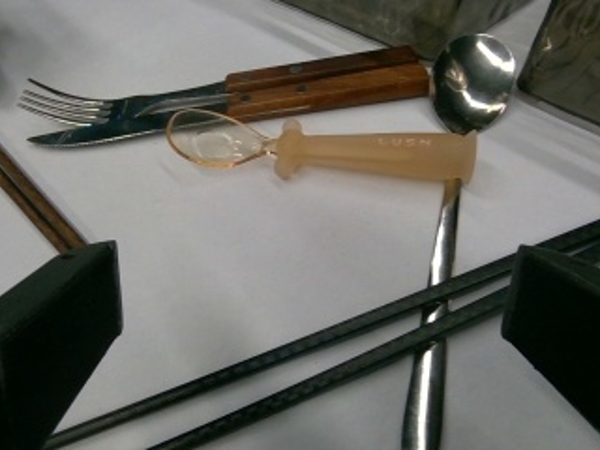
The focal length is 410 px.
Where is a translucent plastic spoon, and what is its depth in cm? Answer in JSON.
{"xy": [212, 139], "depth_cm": 19.5}
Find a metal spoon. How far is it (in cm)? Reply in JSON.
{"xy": [473, 77], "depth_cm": 17.8}
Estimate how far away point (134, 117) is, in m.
0.209
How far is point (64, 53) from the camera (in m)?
0.272
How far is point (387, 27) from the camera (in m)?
0.216
